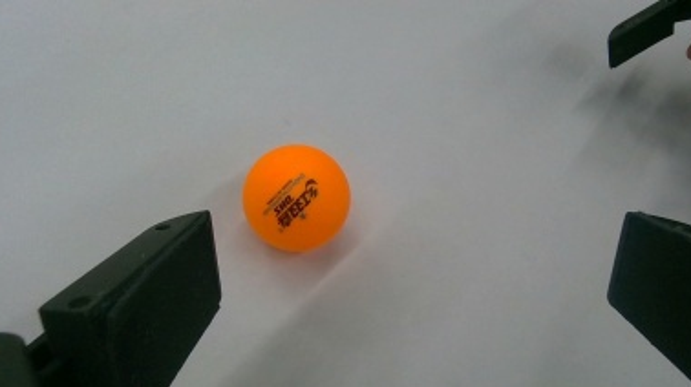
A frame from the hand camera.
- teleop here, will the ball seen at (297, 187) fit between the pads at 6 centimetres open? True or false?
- True.
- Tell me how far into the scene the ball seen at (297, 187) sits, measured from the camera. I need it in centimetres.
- 13.1 centimetres.
